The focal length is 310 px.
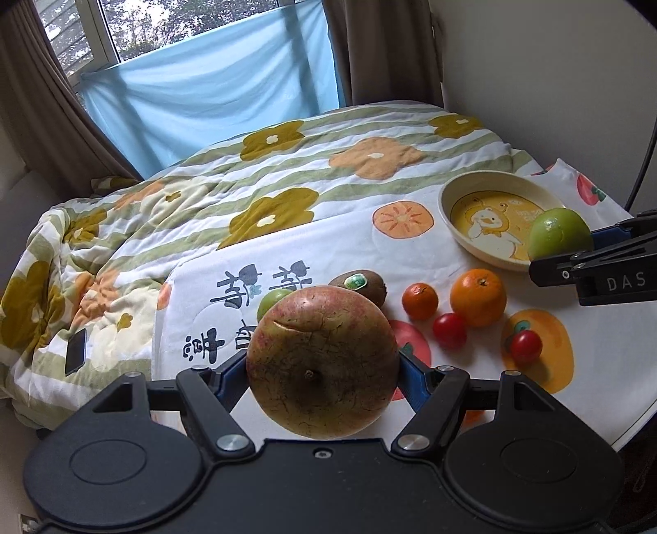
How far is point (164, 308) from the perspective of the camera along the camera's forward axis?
1.217 feet

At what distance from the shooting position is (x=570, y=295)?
0.883ft

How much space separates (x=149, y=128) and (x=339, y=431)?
5.623ft

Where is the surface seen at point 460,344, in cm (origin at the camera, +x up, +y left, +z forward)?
(-5.5, -12.6, 25.9)

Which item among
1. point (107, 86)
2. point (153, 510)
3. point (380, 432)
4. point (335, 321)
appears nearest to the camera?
point (153, 510)

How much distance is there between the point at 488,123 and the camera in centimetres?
106.4

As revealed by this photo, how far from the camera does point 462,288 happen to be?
0.875 ft

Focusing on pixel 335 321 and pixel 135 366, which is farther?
pixel 135 366

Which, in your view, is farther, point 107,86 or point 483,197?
point 107,86

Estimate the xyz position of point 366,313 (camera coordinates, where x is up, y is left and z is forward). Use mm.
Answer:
(-11, -17, 118)

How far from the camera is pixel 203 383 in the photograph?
8.9 centimetres

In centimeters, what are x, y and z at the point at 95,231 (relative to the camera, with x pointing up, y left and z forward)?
(20.3, 85.7, 90.8)

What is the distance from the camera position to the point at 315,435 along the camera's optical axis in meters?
0.119

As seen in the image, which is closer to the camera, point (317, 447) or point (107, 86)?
point (317, 447)

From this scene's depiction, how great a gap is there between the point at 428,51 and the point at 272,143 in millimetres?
921

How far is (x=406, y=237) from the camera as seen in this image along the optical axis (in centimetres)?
37.7

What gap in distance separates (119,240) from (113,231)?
0.063 m

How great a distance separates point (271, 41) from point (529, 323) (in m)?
1.588

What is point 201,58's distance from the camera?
110.2 centimetres

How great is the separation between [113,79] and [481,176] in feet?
5.496

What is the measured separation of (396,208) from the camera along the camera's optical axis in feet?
1.383

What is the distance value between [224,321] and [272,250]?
0.395ft

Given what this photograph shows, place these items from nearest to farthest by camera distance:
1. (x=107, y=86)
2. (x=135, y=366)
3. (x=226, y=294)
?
(x=226, y=294) → (x=135, y=366) → (x=107, y=86)
